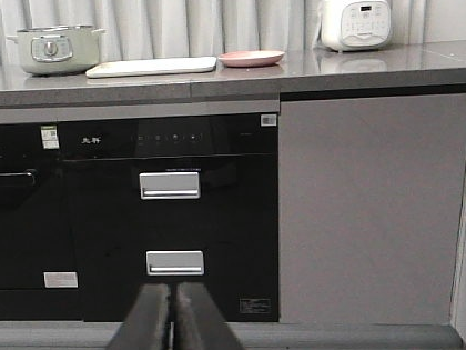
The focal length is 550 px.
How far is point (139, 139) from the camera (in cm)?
147.3
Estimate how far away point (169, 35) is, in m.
1.97
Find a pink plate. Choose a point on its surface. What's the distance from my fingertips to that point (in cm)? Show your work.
Where the fingertips would meet: at (174, 323), depth ≈ 12.0 cm
Pink plate: at (239, 59), depth ≈ 156.6 cm
Ahead = object depth - fingertip depth = 156.6 - 12.0 = 144.6 cm
Right of the fingertips ≈ 18.5 cm
Down from the fingertips ≈ -39.2 cm
Distance = sqrt(ahead^2 + right^2 + down^2) = sqrt(144.6^2 + 18.5^2 + (-39.2)^2) = 151.0 cm
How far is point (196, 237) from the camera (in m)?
1.55
